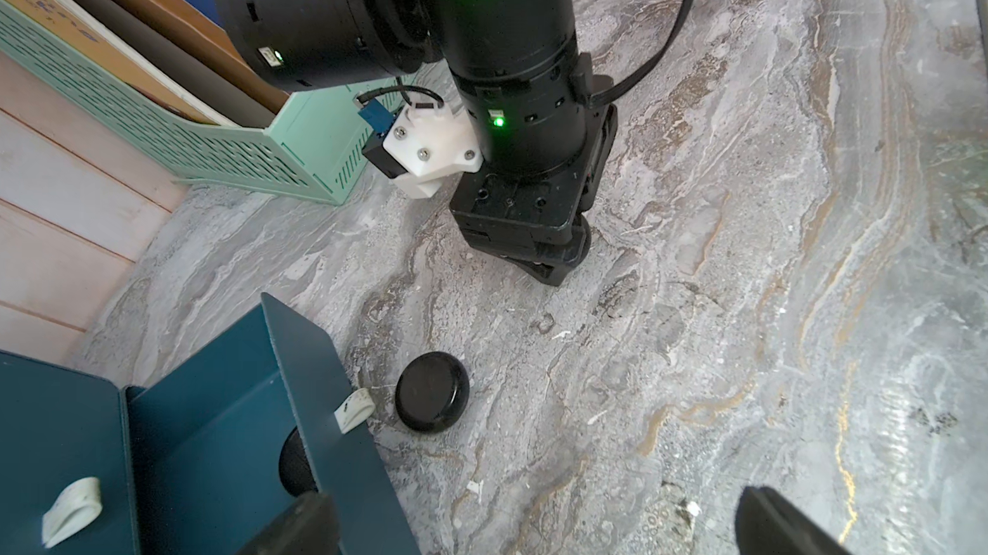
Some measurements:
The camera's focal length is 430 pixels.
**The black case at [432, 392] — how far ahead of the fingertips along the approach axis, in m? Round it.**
approx. 0.14 m

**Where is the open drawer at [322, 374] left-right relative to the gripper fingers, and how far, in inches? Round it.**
left: 5 in

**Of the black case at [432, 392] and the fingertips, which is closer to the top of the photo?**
the black case at [432, 392]

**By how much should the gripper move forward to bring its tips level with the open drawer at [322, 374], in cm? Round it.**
approx. 15 cm

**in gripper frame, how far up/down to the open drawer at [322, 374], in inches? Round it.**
down: 4 in

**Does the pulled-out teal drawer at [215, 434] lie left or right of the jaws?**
left

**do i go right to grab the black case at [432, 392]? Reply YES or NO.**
NO

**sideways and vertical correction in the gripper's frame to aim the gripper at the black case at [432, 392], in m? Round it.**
left: 0.06 m; down: 0.10 m

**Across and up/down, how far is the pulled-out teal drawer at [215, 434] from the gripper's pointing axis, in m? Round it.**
left: 0.23 m; down: 0.15 m

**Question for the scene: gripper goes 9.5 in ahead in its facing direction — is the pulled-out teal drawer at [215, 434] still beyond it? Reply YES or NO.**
NO

